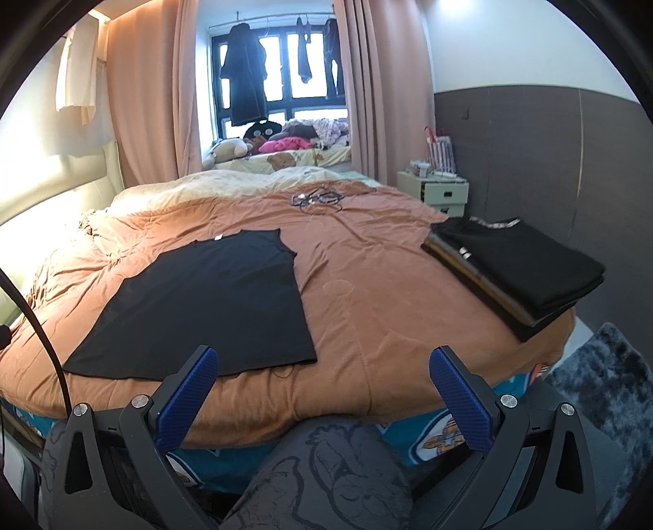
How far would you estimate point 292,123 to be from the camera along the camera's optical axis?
1693mm

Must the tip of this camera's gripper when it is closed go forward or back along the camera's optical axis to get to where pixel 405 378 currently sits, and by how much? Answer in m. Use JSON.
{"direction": "forward", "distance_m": 0.138}

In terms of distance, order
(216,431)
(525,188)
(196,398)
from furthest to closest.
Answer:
(525,188)
(216,431)
(196,398)

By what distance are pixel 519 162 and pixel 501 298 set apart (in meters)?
1.378

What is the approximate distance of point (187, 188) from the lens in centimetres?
111.6

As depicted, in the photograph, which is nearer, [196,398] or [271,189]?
[196,398]

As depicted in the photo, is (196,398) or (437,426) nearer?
(196,398)

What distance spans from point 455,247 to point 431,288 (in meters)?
0.118

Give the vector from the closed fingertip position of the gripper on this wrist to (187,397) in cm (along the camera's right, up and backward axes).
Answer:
(-5.3, -0.9, 4.7)

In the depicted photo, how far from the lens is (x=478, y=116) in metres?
1.263

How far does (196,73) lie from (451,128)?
1848mm

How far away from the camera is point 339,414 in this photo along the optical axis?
25.5cm

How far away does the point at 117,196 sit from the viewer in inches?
48.20

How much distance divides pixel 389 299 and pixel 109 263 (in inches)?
36.13

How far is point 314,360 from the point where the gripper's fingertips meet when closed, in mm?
158

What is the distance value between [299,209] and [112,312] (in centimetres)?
66.9

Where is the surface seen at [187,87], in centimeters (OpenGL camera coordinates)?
(-85.3, 118.6, -111.4)

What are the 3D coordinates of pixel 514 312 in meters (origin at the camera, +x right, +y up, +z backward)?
(0.273, -0.048, -0.299)

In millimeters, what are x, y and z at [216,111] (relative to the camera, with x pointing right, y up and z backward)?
(-996, 1541, -1887)

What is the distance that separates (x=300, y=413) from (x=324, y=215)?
64.2 centimetres

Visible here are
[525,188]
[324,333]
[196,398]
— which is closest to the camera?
[196,398]

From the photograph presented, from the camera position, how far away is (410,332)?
0.301 metres

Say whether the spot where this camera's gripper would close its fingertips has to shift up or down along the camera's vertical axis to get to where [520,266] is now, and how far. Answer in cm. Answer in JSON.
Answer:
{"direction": "up", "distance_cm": 5.6}

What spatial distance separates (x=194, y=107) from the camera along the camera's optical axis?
4.039ft

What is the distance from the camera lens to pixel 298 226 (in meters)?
0.711

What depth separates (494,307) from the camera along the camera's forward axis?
12.95 inches

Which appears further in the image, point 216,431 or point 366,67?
point 366,67
